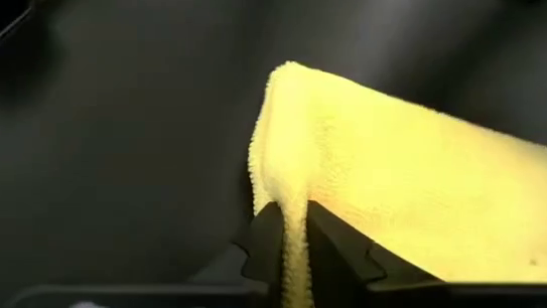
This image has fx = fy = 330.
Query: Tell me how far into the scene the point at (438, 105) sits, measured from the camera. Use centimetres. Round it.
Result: 16 centimeters
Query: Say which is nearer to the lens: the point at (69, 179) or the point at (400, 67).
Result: the point at (69, 179)
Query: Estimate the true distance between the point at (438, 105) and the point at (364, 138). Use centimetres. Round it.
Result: 5 centimeters
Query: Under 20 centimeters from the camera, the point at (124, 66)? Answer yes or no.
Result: yes
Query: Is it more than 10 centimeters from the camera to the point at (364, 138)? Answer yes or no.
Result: yes
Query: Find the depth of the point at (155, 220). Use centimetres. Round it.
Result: 12 centimeters
